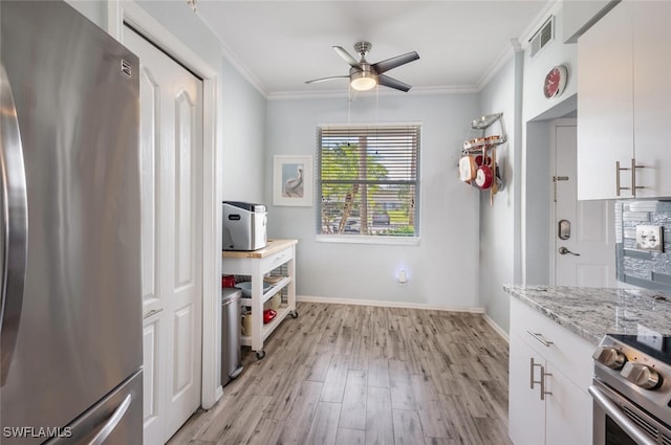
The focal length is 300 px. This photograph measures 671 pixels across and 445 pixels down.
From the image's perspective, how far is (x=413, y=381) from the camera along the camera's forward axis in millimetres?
2250

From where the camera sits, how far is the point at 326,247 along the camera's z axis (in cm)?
407

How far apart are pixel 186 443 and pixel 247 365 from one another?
838mm

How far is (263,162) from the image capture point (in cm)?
406

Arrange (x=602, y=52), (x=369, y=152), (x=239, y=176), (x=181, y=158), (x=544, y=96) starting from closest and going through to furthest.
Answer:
(x=602, y=52), (x=181, y=158), (x=544, y=96), (x=239, y=176), (x=369, y=152)

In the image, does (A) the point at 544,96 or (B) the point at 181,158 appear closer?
(B) the point at 181,158

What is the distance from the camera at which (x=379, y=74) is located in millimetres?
2723

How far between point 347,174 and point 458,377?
2653 mm

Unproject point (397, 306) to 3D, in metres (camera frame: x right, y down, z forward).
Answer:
(0.81, 1.10, 3.93)

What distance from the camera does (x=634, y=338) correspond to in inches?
36.1

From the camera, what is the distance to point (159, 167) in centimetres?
155

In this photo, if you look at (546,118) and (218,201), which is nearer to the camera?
(218,201)

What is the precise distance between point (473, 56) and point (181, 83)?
2.74 meters

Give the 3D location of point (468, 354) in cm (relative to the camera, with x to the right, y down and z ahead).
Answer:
(119, 118, 269)

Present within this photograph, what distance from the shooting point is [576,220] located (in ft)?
8.63

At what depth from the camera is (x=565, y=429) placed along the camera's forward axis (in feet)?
3.68

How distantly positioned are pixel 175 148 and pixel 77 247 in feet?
3.65

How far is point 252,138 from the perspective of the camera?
3.68 m

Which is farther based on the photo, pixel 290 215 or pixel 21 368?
pixel 290 215

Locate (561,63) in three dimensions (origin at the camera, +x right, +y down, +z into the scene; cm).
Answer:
(164, -116, 219)

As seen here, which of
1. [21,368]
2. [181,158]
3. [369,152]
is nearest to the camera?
[21,368]

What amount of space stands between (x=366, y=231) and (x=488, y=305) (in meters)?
1.69

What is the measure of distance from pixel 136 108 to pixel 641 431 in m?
1.73
